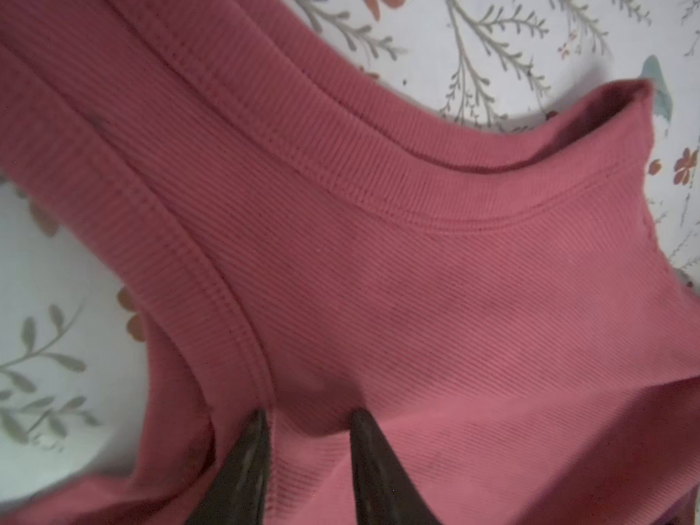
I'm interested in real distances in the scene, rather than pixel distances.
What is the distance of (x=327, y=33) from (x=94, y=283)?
0.284 ft

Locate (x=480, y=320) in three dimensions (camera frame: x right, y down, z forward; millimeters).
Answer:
(46, 19, 112)

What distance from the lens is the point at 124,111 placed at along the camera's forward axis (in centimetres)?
6.3

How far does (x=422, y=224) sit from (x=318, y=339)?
47 mm

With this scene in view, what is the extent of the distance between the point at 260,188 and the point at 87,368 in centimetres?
6.4

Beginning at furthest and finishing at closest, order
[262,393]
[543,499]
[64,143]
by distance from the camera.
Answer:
[543,499] > [262,393] > [64,143]

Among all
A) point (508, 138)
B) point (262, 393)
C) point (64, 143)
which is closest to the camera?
point (64, 143)

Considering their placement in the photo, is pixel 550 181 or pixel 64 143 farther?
pixel 550 181

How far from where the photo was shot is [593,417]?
159mm

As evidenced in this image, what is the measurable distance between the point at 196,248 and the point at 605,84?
0.495 feet

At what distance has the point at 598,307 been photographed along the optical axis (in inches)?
5.38

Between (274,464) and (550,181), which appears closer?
(274,464)

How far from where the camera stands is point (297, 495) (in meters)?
0.095

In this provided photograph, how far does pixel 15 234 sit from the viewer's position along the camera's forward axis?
5.9cm

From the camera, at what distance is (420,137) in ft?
0.311

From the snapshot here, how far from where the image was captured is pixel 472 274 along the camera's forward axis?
109mm

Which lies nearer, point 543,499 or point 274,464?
point 274,464

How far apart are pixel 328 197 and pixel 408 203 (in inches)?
1.02

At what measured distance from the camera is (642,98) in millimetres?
119

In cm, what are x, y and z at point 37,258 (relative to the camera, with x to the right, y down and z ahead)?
(-7.4, -0.1, 6.2)

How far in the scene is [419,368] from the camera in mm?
103

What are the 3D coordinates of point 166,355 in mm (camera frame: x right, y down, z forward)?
(-51, 24, 76)

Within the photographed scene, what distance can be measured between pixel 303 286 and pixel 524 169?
0.085 meters
